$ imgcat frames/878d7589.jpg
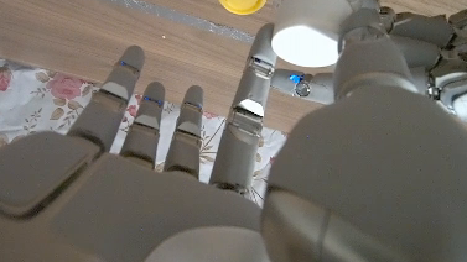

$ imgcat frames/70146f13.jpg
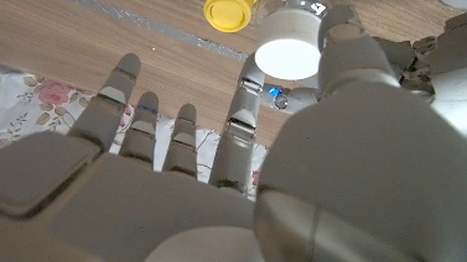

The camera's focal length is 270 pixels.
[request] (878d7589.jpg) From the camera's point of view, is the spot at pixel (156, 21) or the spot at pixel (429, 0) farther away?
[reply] the spot at pixel (156, 21)
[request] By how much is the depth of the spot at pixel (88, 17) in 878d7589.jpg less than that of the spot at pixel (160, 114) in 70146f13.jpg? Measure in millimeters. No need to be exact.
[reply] 233 millimetres
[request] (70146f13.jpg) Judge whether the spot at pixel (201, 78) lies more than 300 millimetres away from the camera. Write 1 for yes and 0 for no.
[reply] 1
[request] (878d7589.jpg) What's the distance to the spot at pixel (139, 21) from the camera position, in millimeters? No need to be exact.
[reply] around 324 millimetres
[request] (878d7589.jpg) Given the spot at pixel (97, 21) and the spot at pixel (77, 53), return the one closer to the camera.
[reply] the spot at pixel (97, 21)
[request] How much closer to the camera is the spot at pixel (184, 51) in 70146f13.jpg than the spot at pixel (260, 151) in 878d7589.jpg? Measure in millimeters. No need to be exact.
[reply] 243 millimetres
